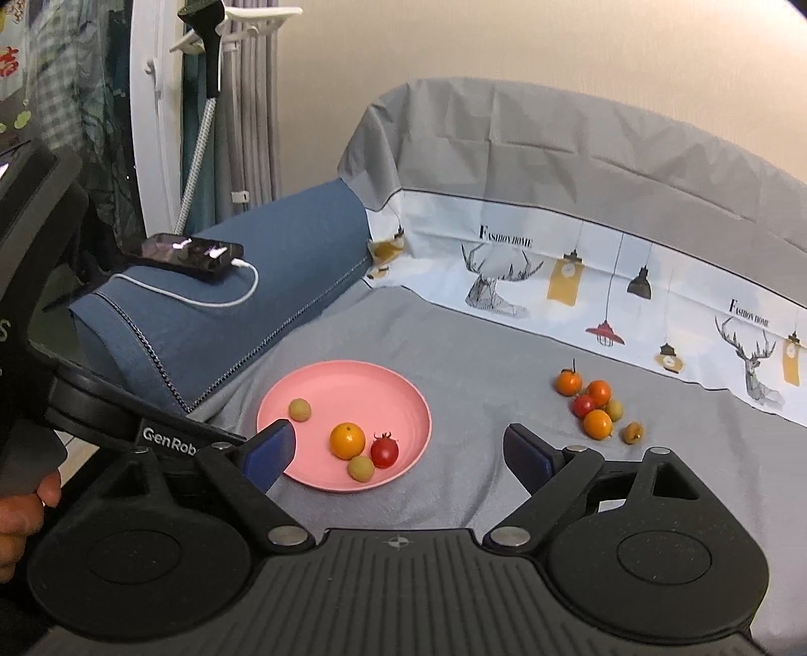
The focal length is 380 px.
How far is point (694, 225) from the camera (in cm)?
58.9
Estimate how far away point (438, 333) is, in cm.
61.7
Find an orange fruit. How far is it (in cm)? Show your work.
Position in the image: (348, 440)
Edge pixels: (347, 422), (347, 460)
Span in the image = 460 − 422 = 38 px
Physical span ≈ 4.1 cm
Depth = focal length × physical span ÷ span in the image = 380 × 4.1 ÷ 38 = 41.0 cm
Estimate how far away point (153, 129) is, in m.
0.84
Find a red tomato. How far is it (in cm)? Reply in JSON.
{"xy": [385, 447], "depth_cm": 39.0}
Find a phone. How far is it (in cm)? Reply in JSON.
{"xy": [191, 256], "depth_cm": 41.7}
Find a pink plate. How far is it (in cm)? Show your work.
Position in the image: (368, 395)
Edge pixels: (257, 426), (431, 426)
Span in the image = 431 − 257 = 174 px
Physical span ≈ 19.9 cm
Depth = focal length × physical span ÷ span in the image = 380 × 19.9 ÷ 174 = 43.5 cm
